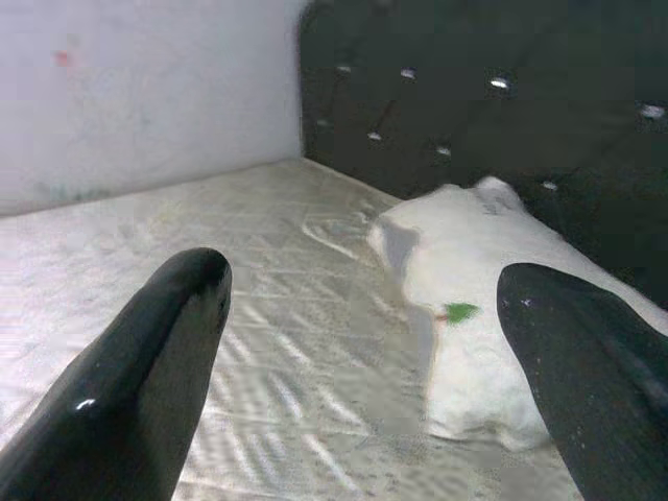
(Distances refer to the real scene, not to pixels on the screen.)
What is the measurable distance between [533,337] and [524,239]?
64.6 centimetres

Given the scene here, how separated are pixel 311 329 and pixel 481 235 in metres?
0.327

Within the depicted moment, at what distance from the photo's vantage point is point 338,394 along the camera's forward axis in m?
0.614

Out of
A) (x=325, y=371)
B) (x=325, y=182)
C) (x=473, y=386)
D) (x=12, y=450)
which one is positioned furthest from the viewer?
(x=325, y=182)

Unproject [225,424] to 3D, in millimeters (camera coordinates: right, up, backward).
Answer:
(-153, -234, -569)

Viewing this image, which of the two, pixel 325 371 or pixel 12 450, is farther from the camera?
pixel 325 371

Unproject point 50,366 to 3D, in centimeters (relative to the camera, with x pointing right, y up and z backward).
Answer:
(-45.5, -18.3, -66.4)

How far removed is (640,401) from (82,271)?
1.037 metres

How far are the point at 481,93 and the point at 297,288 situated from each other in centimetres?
59.3

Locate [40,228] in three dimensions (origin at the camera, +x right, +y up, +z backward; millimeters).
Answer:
(-777, 58, -1093)

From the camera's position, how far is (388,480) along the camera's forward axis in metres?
0.498

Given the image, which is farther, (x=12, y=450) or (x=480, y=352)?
(x=480, y=352)

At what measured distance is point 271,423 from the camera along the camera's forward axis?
57.0 cm

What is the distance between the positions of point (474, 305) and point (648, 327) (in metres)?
0.527

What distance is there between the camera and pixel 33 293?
0.836 m

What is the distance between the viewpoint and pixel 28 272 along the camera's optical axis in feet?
2.971

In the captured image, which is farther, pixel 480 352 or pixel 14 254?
pixel 14 254

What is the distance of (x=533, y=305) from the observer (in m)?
0.089

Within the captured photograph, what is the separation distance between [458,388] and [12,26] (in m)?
1.298

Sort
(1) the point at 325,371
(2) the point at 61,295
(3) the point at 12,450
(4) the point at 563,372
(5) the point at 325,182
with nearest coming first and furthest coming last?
(3) the point at 12,450, (4) the point at 563,372, (1) the point at 325,371, (2) the point at 61,295, (5) the point at 325,182

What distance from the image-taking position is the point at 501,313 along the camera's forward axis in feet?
0.345

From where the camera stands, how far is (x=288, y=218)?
1138mm

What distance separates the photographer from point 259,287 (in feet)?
2.802
